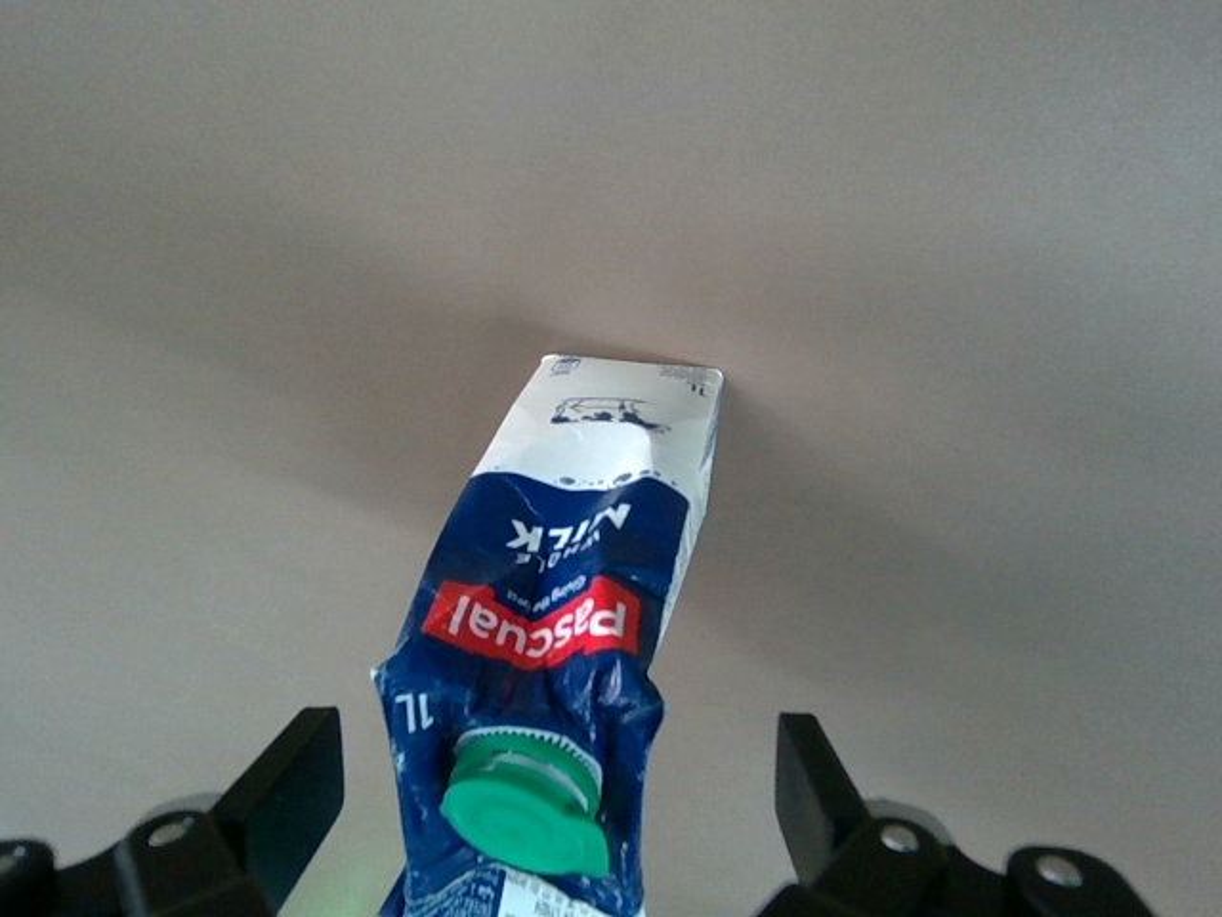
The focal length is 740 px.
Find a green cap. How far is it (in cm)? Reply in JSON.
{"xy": [520, 801], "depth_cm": 13.6}
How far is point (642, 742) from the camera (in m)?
0.142
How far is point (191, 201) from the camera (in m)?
0.298
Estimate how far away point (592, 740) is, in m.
0.143
